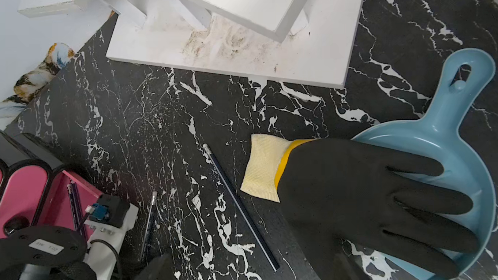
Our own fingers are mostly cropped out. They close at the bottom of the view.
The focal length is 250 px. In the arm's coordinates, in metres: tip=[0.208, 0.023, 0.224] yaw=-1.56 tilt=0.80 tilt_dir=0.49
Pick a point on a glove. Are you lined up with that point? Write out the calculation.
Glove: pixel (337, 187)
Spot straight below the gripper: (329, 221)
Offset right in the picture ≈ 0.010 m
Offset up in the picture ≈ 0.032 m
Picture right, in the arm's axes = (cos(yaw), sin(yaw)) = (cos(-1.56), sin(-1.56)) = (0.011, -1.000)
Picture up, in the arm's axes = (-sin(yaw), cos(yaw)) = (1.000, 0.011)
Move = offset right · picture right + offset up · picture up = 0.010 · (0.011, -1.000) + 0.032 · (1.000, 0.011) = (0.032, -0.010) m
New position = tip + move = (0.208, 0.023) + (0.032, -0.010) = (0.240, 0.013) m
Distance to move = √(0.032² + (-0.010)²) = 0.034 m
Lined up (within 0.02 m)? 0.034 ≥ 0.02, so no
